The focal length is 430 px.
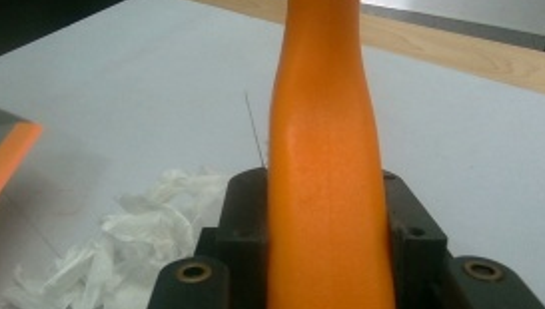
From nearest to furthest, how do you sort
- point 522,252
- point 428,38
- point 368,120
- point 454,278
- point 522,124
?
point 454,278
point 368,120
point 522,252
point 522,124
point 428,38

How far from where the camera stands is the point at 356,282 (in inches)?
2.94

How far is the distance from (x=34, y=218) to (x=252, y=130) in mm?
157

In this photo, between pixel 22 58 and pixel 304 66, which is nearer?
pixel 304 66

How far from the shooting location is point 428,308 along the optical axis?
0.253 ft

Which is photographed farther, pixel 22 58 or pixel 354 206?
pixel 22 58

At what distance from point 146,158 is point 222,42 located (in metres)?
0.17

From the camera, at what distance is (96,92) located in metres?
0.39

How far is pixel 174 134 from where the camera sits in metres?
0.33

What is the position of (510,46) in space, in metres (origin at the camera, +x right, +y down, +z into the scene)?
(0.219, -0.099, 0.404)

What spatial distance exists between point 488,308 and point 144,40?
17.98 inches

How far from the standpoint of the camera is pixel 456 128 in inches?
11.50

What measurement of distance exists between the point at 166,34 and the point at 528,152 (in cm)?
35.7

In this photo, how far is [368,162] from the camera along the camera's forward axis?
8.8 centimetres

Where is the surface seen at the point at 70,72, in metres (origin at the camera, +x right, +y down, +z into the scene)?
(-0.197, -0.080, 0.428)

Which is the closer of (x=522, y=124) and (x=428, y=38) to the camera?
(x=522, y=124)

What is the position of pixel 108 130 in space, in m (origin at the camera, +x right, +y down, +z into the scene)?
(-0.129, -0.019, 0.343)

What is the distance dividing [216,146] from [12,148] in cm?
12.7

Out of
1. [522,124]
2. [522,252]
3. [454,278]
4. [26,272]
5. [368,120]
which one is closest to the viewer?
[454,278]

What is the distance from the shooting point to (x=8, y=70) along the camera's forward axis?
1.464 ft

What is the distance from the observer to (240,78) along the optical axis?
0.38 meters

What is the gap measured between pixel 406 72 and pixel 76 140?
267 millimetres

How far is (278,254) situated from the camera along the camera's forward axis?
79 mm
